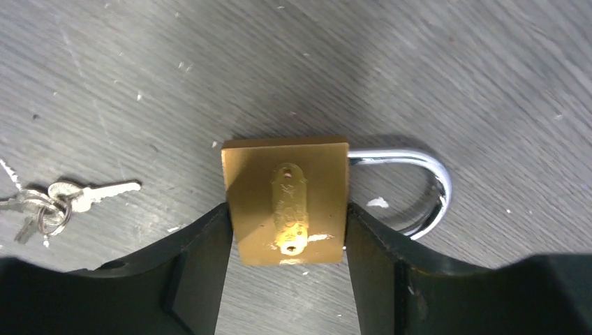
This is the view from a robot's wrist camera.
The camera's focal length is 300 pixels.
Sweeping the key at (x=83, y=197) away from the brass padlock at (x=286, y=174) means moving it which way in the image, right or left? left
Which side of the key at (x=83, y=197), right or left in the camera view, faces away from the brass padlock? left
